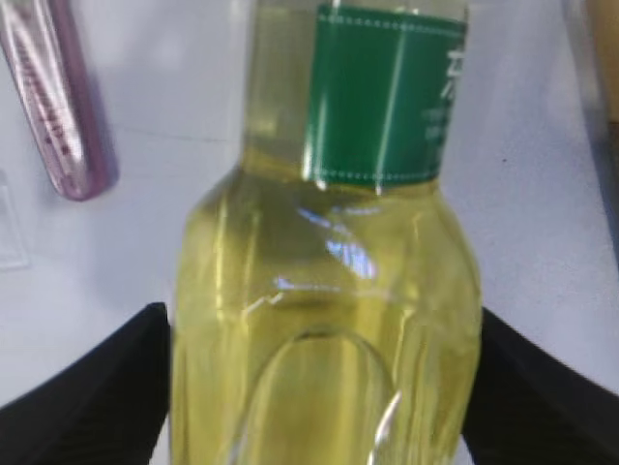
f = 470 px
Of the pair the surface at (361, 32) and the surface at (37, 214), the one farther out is the surface at (37, 214).
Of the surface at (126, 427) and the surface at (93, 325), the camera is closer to the surface at (126, 427).
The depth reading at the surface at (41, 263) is 5.4 inches.
